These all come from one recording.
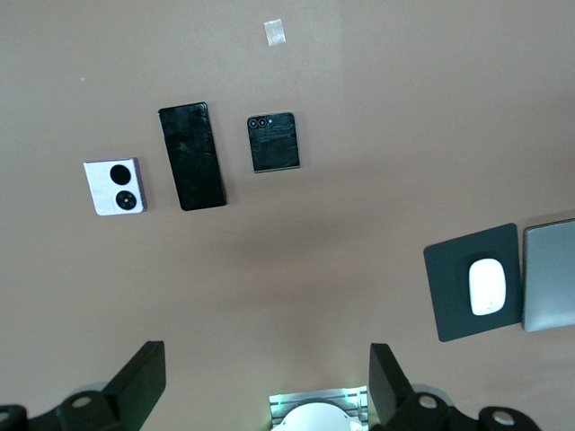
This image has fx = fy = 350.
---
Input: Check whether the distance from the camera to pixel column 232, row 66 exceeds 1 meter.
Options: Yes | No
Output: No
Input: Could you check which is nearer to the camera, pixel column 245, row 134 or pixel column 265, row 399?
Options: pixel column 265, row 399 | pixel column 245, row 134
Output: pixel column 245, row 134
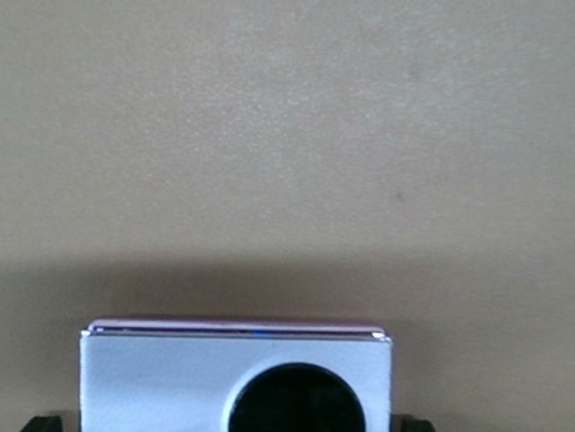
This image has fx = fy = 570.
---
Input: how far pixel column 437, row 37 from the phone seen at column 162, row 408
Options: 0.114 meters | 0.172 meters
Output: 0.114 meters
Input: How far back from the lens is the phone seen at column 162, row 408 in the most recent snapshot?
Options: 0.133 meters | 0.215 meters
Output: 0.133 meters
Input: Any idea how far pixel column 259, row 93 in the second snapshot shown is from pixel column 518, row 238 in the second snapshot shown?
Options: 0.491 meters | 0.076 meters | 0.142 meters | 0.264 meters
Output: 0.076 meters
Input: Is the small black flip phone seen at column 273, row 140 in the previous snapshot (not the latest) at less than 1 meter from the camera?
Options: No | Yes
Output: Yes
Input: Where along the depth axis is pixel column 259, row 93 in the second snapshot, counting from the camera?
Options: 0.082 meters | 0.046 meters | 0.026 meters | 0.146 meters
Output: 0.146 meters
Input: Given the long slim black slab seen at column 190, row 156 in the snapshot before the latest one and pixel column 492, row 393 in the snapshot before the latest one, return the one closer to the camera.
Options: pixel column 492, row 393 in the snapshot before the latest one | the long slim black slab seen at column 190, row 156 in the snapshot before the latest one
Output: the long slim black slab seen at column 190, row 156 in the snapshot before the latest one
